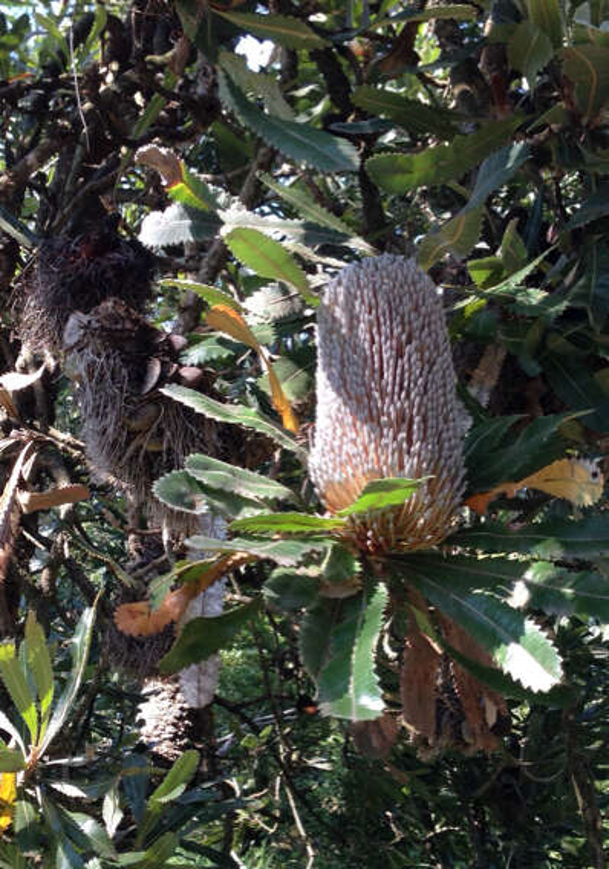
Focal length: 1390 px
the green leaf @ (441, 159) compared to the serrated leaf @ (493, 628), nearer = serrated leaf
range the banksia seed cone @ (386, 403) to the yellowing leaf @ (172, 602) (inches) = 6.0
depth to the yellowing leaf @ (172, 602) (inches) = 28.2
Euclidean the spot at (475, 490)–the serrated leaf @ (493, 628) (inches) = 3.9
Euclidean the spot at (390, 170)–the green leaf @ (441, 159) (inches) = 1.2
camera depth of the spot at (580, 107) (inches) = 32.7
camera depth of the banksia seed cone @ (386, 403) (inches) = 27.2
the spot at (390, 170) depth (inches) = 30.3
